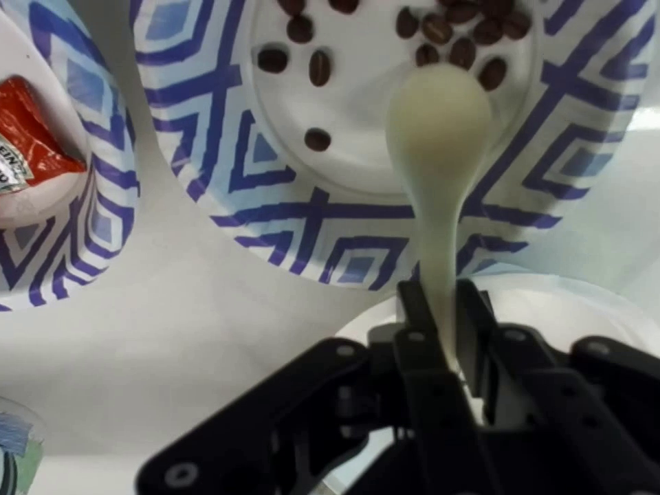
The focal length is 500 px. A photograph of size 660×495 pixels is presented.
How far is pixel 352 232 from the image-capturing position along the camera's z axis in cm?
20.2

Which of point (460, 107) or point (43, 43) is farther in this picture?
point (460, 107)

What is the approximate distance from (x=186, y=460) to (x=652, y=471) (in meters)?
0.074

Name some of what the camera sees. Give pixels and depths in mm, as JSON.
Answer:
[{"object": "spoon", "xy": [438, 130], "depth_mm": 163}, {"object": "patterned bowl", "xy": [353, 240], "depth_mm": 201}]

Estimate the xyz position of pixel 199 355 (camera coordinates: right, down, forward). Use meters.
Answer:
(-0.068, 0.057, 0.267)

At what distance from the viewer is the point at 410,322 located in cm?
13.8

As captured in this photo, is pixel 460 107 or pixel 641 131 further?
pixel 641 131

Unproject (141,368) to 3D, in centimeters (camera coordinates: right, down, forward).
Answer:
(-10.1, 6.5, 27.5)

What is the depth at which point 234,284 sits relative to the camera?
0.781 ft

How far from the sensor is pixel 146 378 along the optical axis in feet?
0.916

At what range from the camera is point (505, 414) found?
0.370 feet

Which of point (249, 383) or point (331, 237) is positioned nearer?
point (331, 237)

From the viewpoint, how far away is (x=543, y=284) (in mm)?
203

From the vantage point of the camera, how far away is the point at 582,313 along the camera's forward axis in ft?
0.741

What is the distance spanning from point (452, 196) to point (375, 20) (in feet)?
0.213

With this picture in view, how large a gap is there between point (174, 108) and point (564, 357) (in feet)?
0.429

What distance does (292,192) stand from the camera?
199 mm

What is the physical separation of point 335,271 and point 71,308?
0.142 metres
